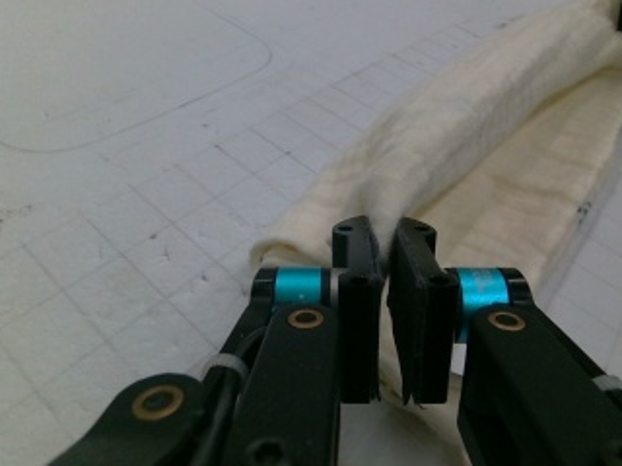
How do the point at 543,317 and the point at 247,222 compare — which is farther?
the point at 247,222

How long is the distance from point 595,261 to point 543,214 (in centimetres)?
2.8

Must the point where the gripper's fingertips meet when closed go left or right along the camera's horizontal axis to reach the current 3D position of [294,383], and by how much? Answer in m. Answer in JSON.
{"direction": "left", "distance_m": 0.019}

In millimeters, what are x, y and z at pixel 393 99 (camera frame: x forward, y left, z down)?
(227, -45, -73)

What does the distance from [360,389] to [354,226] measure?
0.036 meters

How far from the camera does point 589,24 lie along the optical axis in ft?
0.706

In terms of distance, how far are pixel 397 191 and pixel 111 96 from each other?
0.494ft

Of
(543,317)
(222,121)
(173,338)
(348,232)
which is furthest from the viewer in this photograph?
(222,121)

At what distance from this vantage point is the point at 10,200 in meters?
0.155

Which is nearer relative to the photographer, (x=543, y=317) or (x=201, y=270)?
(x=543, y=317)

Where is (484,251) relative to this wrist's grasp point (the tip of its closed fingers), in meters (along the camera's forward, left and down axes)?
(0.043, -0.049, 0.000)

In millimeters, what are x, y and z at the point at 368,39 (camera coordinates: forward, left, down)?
(271, -37, -126)

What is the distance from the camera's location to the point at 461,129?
0.154m

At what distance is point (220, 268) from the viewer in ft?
0.476

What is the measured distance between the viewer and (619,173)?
0.677ft

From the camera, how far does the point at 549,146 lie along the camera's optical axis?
20.3 centimetres

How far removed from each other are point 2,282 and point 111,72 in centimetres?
12.4

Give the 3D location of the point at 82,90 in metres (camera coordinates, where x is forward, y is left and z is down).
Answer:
(0.202, 0.106, -0.066)

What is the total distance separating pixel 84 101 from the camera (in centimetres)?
19.6

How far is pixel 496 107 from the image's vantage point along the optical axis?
16.8 centimetres

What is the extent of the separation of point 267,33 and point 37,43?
12.1 centimetres

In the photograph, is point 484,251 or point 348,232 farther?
point 484,251

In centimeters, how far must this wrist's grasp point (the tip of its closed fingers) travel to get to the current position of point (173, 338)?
6.4

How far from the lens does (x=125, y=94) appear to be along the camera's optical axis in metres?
0.203

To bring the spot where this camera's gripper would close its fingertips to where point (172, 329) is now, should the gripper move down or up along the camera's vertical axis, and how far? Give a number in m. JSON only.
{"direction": "down", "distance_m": 0.021}

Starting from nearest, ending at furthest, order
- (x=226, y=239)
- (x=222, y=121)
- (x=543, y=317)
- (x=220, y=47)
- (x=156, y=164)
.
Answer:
(x=543, y=317)
(x=226, y=239)
(x=156, y=164)
(x=222, y=121)
(x=220, y=47)

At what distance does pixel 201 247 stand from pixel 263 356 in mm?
95
